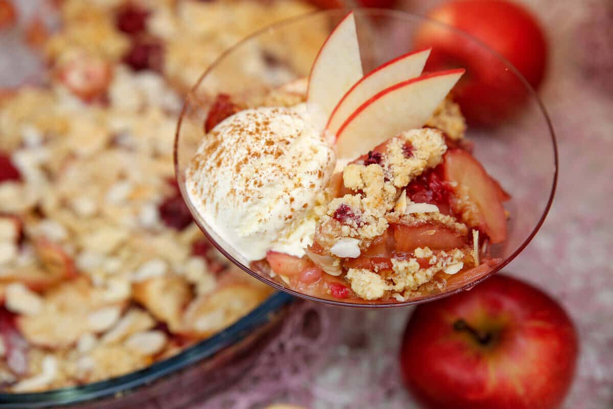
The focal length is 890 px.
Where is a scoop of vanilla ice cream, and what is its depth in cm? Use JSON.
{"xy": [261, 180], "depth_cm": 25.3}
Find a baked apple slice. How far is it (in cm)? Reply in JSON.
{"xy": [476, 194], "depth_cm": 25.7}
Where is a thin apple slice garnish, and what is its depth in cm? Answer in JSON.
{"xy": [393, 112], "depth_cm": 25.7}
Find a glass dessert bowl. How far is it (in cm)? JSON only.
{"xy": [358, 165], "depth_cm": 25.0}
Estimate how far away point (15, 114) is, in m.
0.381
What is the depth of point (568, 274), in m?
0.350
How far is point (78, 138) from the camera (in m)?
0.370
